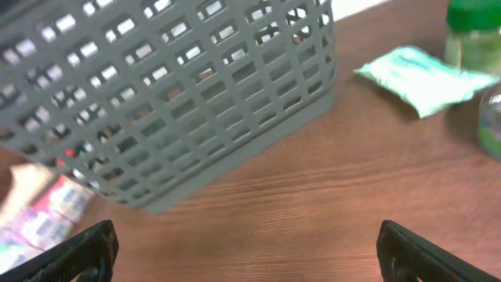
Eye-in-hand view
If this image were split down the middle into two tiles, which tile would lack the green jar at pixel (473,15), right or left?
left

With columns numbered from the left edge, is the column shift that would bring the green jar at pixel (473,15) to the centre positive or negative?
negative

